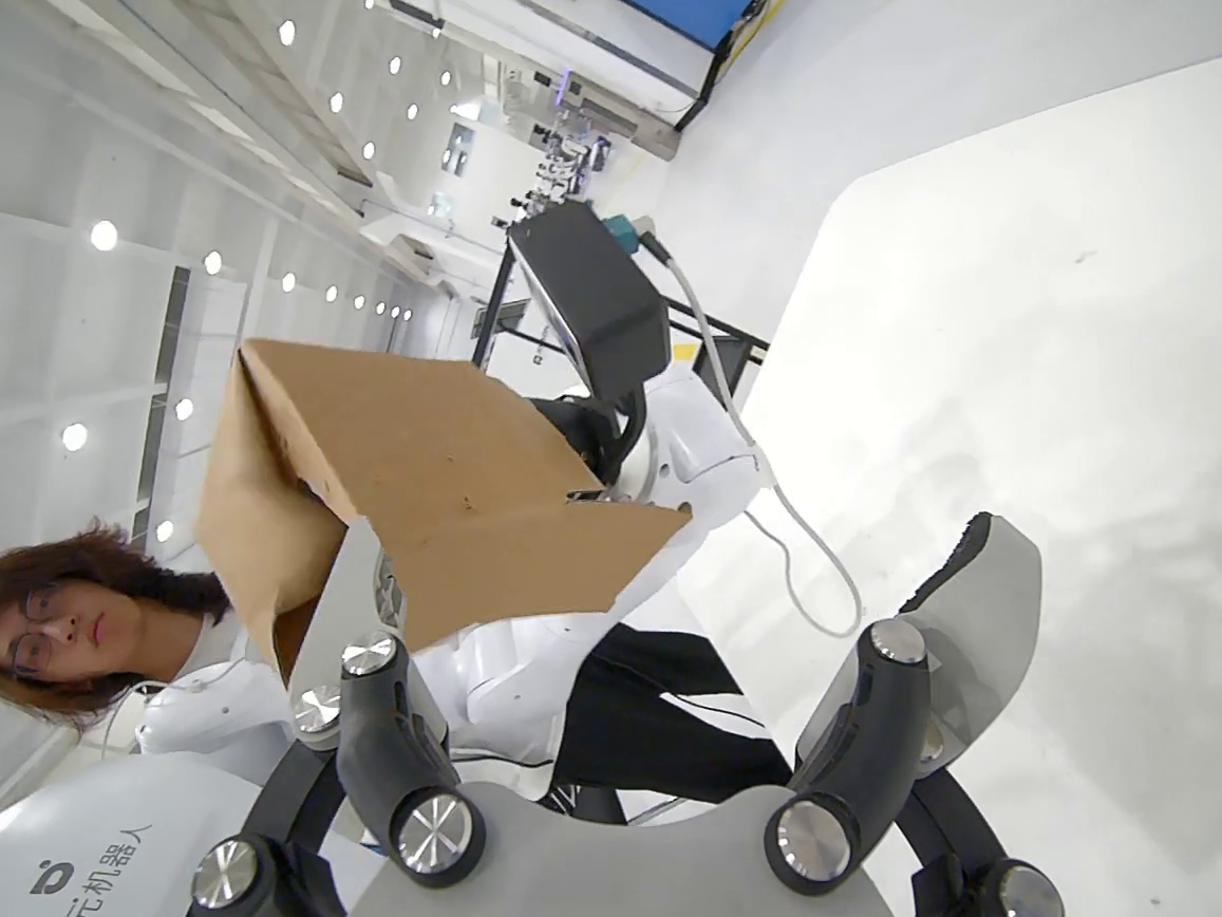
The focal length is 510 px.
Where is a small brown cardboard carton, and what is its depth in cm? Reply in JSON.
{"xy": [462, 480], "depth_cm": 16.8}
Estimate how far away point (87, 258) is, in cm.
282.8
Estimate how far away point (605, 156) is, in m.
4.923
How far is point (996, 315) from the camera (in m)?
0.386
